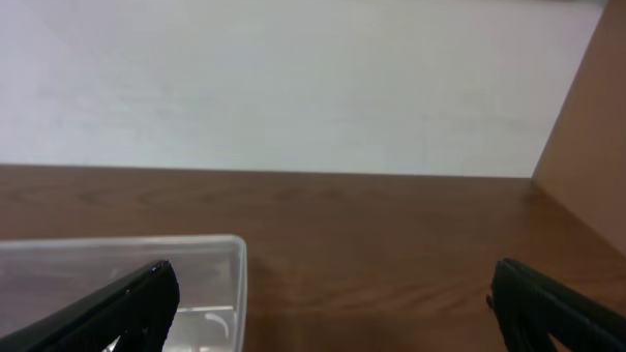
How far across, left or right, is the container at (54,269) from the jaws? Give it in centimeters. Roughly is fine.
left by 27 centimeters

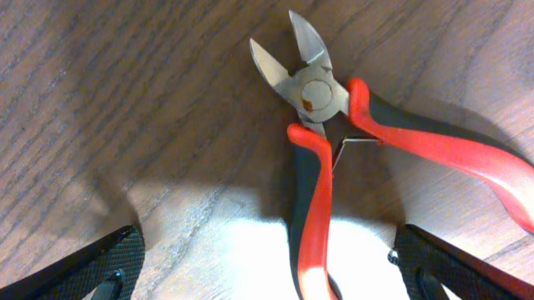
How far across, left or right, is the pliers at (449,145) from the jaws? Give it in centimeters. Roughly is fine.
right by 5 centimeters

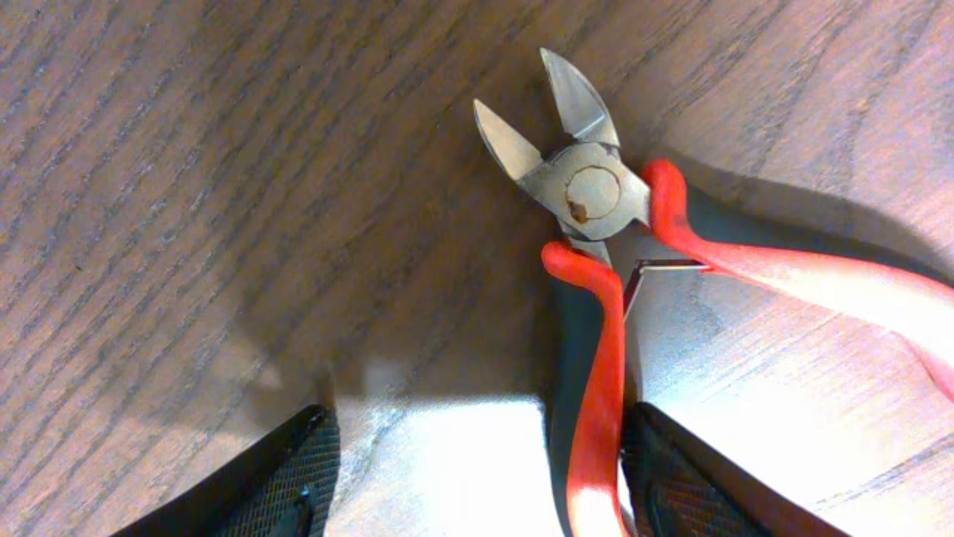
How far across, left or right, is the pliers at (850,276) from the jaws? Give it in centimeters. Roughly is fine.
right by 6 centimeters

